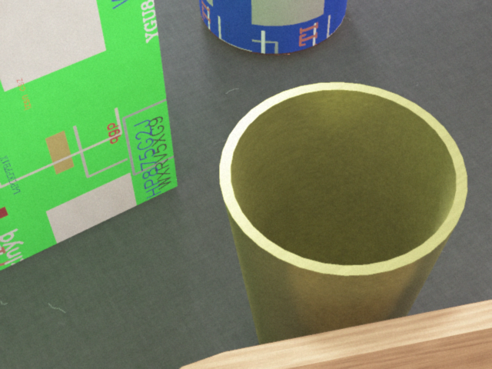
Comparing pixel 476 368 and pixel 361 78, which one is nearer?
pixel 476 368

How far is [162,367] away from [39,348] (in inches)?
1.85

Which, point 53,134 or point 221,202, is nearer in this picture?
point 53,134

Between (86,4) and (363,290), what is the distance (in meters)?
0.124

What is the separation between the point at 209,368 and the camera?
21.4 cm

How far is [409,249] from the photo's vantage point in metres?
0.277

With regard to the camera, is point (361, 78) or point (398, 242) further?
point (361, 78)

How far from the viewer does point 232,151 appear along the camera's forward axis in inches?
9.54

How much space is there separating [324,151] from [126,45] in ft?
0.250

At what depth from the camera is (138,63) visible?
29.3cm

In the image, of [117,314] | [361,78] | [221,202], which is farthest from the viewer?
[361,78]

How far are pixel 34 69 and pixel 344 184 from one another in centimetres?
11.0

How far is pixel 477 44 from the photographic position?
40.9 centimetres

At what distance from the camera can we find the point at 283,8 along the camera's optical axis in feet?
1.239

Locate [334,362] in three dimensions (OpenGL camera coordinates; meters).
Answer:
(0.023, -0.046, -0.216)

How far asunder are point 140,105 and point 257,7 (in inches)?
3.82

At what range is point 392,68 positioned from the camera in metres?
0.399

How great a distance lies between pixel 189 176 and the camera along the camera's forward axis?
14.18 inches

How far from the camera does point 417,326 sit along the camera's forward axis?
8.67 inches

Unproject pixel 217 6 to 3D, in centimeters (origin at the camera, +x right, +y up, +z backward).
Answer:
(-1.4, 8.4, -39.1)

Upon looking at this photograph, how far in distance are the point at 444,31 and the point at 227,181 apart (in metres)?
0.221

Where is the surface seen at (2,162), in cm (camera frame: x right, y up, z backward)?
(-8.5, 0.8, -29.1)

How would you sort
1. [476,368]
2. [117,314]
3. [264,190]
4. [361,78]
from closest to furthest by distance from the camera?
[476,368]
[264,190]
[117,314]
[361,78]
